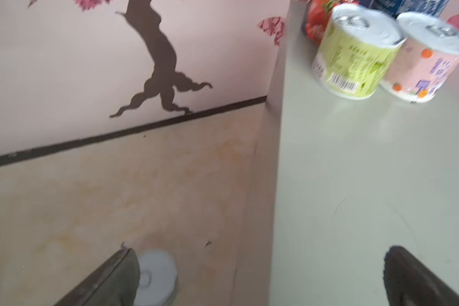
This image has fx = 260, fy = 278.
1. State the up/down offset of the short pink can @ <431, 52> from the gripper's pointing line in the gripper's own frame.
up 25 mm
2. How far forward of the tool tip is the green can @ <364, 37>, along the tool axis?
180 mm
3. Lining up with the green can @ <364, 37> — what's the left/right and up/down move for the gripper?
right 100 mm and up 40 mm
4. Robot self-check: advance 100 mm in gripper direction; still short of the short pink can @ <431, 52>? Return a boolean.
true
